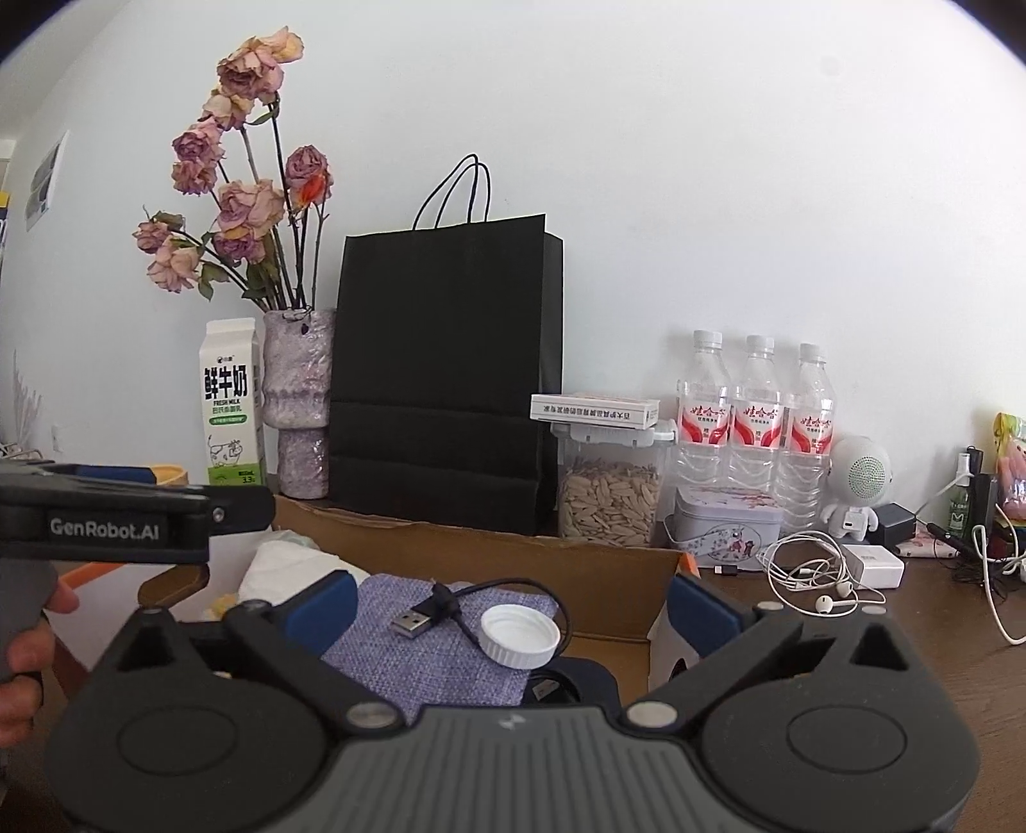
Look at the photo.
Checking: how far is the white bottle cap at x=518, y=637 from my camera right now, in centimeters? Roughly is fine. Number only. 16
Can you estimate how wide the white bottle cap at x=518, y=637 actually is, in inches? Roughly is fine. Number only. 1
